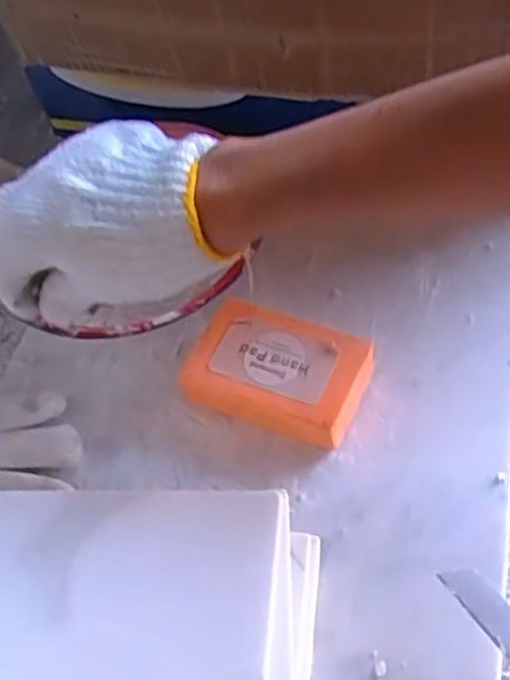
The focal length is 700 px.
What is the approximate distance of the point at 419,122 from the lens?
275 millimetres

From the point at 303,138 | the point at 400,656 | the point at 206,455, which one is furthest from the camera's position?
the point at 206,455

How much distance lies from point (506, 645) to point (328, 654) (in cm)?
8.4

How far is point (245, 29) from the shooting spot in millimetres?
409

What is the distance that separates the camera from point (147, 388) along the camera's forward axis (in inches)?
16.87

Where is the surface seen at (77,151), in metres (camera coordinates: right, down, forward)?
(-0.077, -0.085, 0.327)

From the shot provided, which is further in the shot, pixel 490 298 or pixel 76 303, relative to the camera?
pixel 490 298

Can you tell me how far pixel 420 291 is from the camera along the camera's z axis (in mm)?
433

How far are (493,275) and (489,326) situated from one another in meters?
0.043

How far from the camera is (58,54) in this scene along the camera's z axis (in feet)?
1.595

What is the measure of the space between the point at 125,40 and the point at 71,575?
1.044ft

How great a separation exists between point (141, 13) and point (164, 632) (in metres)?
0.340

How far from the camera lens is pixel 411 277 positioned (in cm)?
43.6

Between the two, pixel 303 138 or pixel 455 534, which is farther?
pixel 455 534

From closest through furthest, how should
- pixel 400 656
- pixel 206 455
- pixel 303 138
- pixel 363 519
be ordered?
pixel 303 138, pixel 400 656, pixel 363 519, pixel 206 455

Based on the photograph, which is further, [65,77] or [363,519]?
[65,77]

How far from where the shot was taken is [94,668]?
0.293 meters

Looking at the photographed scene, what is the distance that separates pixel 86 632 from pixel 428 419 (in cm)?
19.8

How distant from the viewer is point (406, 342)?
0.412m

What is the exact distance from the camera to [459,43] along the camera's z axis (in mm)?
375

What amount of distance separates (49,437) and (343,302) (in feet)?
0.608

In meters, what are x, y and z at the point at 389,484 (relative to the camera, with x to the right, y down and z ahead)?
(0.072, 0.076, 0.370)

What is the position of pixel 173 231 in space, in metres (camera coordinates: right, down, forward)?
(-0.032, -0.046, 0.301)
